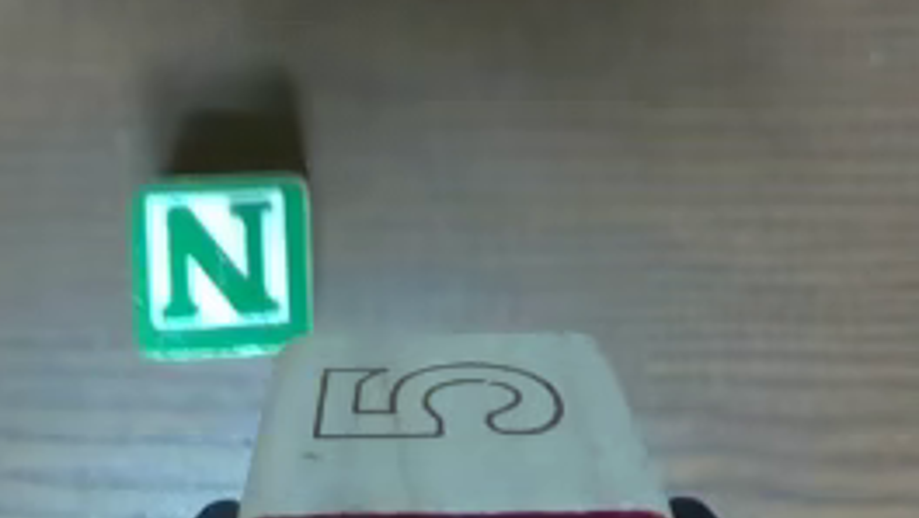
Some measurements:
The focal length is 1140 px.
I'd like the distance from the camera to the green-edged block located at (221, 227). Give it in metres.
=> approximately 0.189 metres
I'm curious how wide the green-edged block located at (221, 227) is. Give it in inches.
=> approximately 1.1 inches
